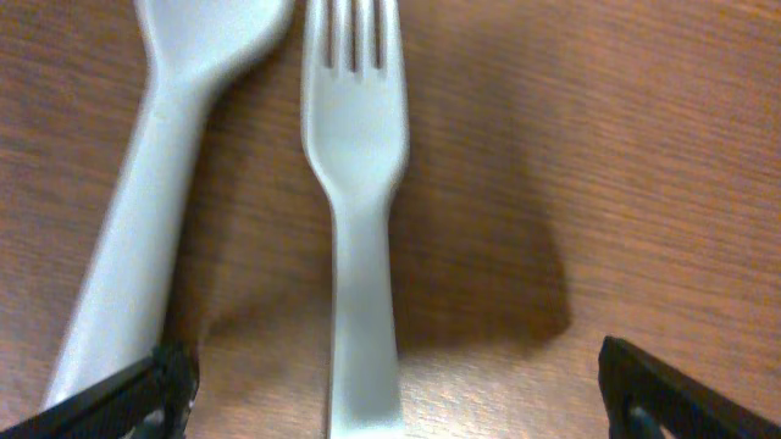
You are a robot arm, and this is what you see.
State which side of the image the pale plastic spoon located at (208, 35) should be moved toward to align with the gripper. Right.
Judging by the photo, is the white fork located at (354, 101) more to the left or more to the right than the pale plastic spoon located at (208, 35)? Right.
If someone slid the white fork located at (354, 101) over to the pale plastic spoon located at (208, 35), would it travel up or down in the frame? Up.
